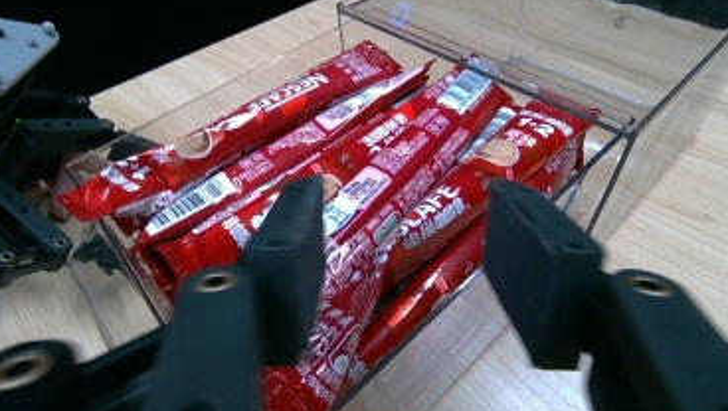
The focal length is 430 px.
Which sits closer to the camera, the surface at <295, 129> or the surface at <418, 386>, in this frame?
surface at <418, 386>
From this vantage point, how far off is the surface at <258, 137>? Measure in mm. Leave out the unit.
172
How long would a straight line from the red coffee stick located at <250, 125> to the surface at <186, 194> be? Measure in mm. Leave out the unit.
36
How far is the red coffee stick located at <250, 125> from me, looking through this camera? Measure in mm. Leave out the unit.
169
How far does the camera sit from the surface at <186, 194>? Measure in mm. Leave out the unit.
158
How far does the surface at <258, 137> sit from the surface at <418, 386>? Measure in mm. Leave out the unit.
112
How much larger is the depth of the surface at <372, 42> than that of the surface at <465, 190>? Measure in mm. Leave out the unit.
83
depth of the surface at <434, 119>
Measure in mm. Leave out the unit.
160
